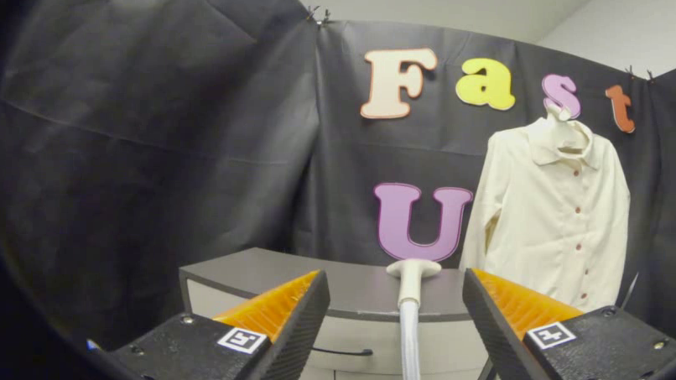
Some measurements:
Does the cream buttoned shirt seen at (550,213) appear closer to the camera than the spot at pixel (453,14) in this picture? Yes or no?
yes
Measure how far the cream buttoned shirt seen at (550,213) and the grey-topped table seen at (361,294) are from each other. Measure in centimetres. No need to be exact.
41 cm
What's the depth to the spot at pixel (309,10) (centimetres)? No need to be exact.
85 cm
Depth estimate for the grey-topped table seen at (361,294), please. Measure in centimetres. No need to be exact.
43 cm
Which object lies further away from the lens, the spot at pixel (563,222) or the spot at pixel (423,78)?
the spot at pixel (423,78)
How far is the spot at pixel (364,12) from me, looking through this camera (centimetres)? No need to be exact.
201 cm
